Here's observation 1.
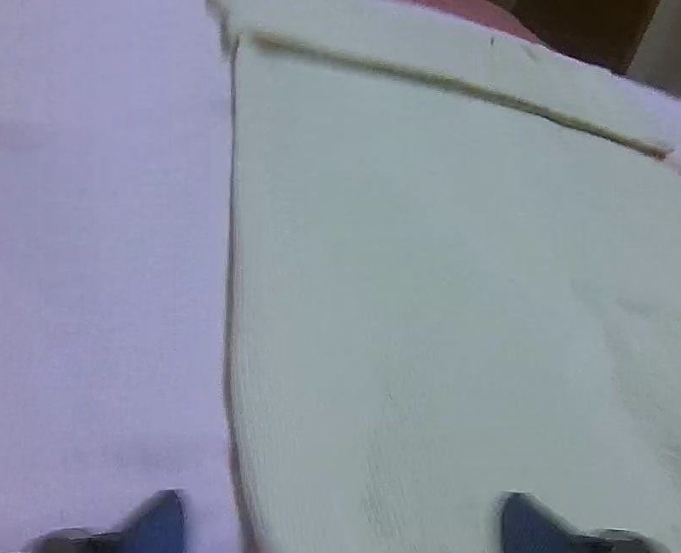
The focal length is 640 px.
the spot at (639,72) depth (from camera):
3.510 m
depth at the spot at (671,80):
3.205 m
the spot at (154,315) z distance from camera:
0.201 m
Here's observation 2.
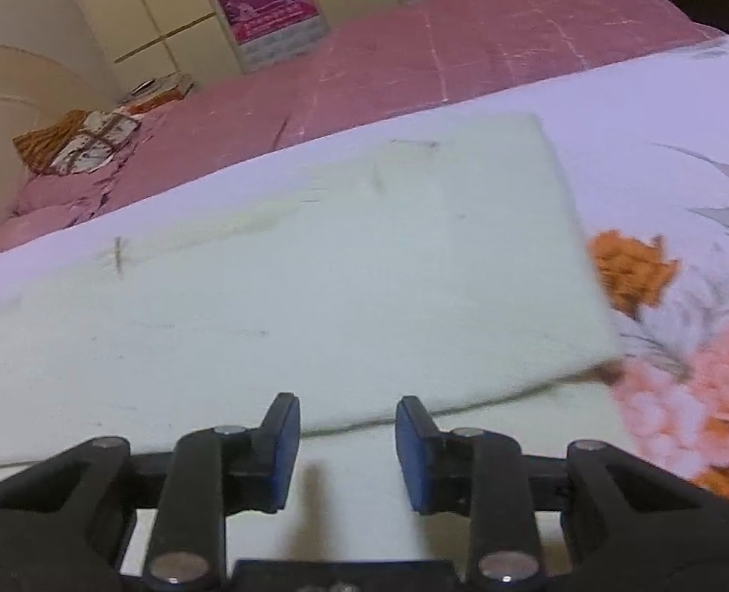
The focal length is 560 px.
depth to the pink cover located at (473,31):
1.285 m
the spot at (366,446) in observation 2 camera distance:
0.183 m
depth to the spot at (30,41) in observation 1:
0.315 m
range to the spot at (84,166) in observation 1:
0.247 m
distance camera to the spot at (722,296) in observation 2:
0.175 m
